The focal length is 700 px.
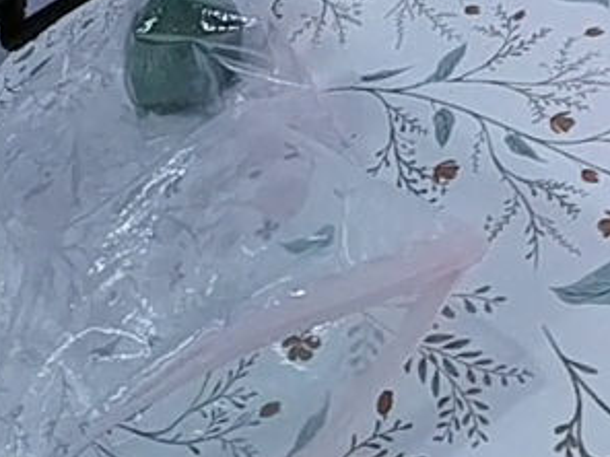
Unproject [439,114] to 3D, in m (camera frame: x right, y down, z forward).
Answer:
(0.061, -0.052, 0.312)

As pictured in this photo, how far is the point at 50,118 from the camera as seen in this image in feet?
1.739

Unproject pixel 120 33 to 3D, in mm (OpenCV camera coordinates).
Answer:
(-148, -162, 550)

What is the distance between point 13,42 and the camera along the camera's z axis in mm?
422

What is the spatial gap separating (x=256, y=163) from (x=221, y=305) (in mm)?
83

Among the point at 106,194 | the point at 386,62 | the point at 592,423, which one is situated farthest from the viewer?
the point at 106,194

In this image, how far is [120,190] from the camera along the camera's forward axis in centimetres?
41.3

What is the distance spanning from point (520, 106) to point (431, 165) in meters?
0.047

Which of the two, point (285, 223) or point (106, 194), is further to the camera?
point (106, 194)

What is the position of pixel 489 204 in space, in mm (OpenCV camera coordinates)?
(72, -10, 271)

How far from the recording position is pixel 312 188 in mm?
327

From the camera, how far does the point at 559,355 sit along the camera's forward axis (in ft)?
0.727

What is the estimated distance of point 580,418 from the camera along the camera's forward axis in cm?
20.6

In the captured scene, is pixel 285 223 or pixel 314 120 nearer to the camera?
pixel 285 223

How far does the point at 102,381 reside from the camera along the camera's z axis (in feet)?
1.073

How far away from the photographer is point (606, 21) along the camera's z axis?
29.3 cm

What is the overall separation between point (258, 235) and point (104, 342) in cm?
9.8

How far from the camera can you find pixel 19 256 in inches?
17.28

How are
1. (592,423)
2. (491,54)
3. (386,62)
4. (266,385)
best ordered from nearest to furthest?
1. (592,423)
2. (266,385)
3. (491,54)
4. (386,62)

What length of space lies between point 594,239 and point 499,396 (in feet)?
0.219

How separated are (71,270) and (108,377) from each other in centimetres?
9.3

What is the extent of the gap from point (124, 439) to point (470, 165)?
0.633 ft

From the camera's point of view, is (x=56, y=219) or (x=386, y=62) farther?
(x=56, y=219)
